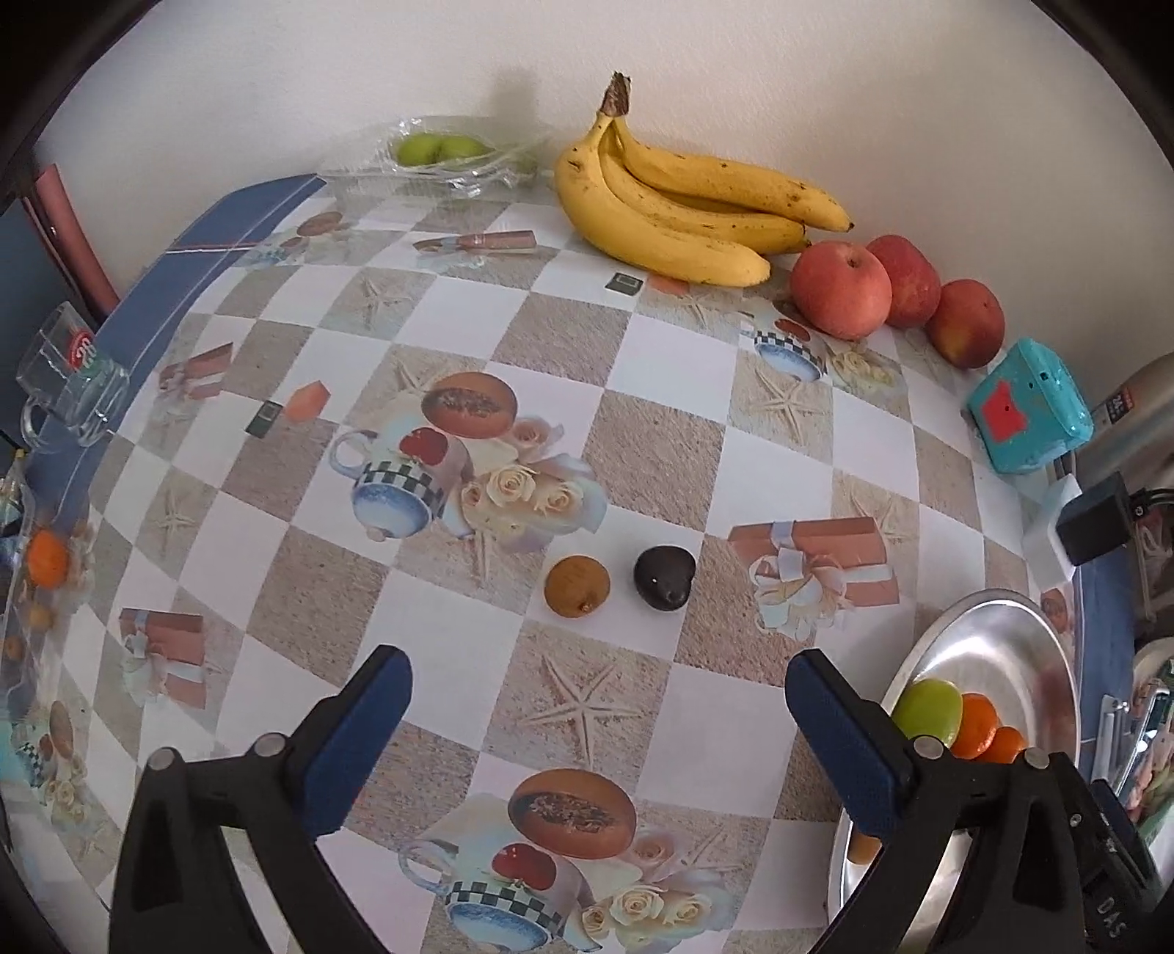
<question>Edge to edge, how wide is the small brown fruit @ (577, 585), in centimeters? A rough figure will do.</question>
<answer>3 centimetres</answer>
<question>Depth of the checked tablecloth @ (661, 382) from the viewer, in centimeters? A rough figure will do.</question>
<answer>23 centimetres</answer>
<question>How far away from the viewer does the bananas sit, in centimeters? A rough figure will do.</question>
<answer>26 centimetres</answer>
<question>Depth estimate for the dark fruit @ (665, 577), please. Report lengths in centimeters. A rough figure will do.</question>
<answer>18 centimetres</answer>
<question>teleop here, will the dark fruit @ (665, 577) fit between the pads at 5 centimetres open?</question>
<answer>yes</answer>
